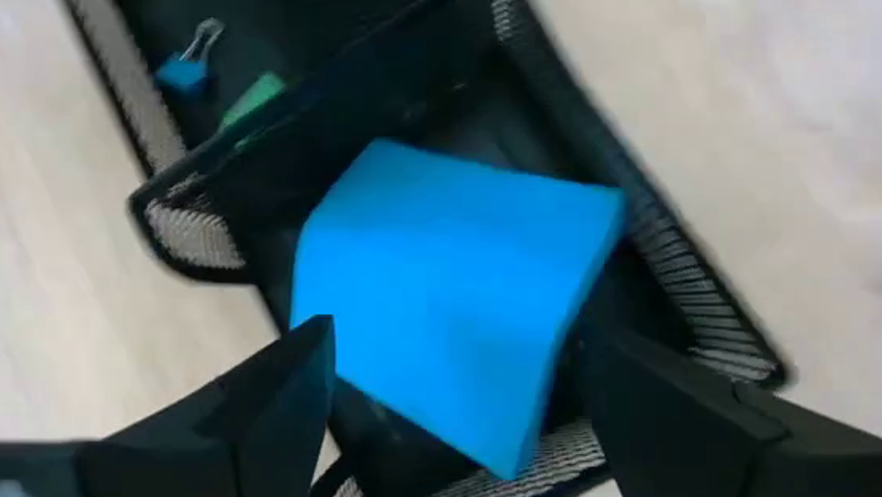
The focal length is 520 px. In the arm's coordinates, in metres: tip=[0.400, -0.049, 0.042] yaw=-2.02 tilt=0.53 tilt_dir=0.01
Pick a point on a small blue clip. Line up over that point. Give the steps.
Small blue clip: at (183, 67)
Going straight down, the gripper lands at: (462, 331)
Error right in the image: about -0.100 m
Error up in the image: about 0.088 m
Image right, in the arm's axes = (cos(yaw), sin(yaw)) = (cos(-2.02), sin(-2.02)) = (-0.434, -0.901)
Image up, in the arm's axes = (-sin(yaw), cos(yaw)) = (0.901, -0.434)
Move = error right * image right + error up * image up = -0.100 * (-0.434, -0.901) + 0.088 * (0.901, -0.434) = (0.123, 0.052) m
Target = tip + move = (0.400, -0.049) + (0.123, 0.052) = (0.523, 0.003) m
Distance to move = sqrt(0.123^2 + 0.052^2) = 0.134 m
Lined up already (within 0.02 m)? 0.134 >= 0.02, so no
